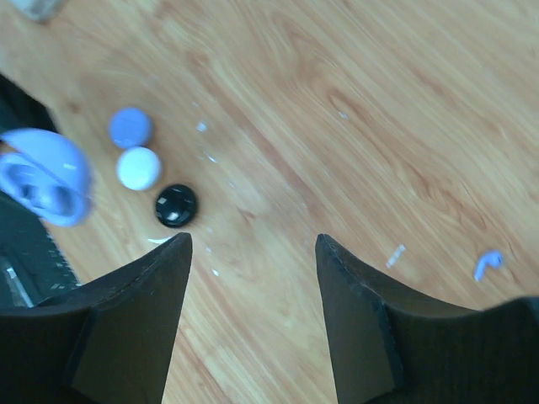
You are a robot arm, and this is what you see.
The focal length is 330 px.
Input: Where is the lavender earbud near 493,258 left-right relative to the gripper fingers, and how far? Answer in cm. A rough figure will do.
Output: right 22 cm
